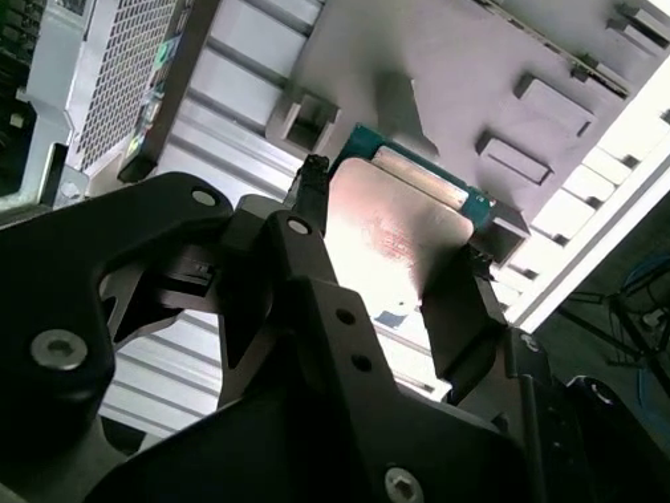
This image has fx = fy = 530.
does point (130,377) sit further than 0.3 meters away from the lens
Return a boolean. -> True
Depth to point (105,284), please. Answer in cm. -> About 8.1 centimeters
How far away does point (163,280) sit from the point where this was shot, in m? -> About 0.103 meters
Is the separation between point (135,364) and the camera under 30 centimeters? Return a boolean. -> False
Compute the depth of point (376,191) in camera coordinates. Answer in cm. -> About 14.0 centimeters
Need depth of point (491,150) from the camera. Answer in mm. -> About 381 millimeters
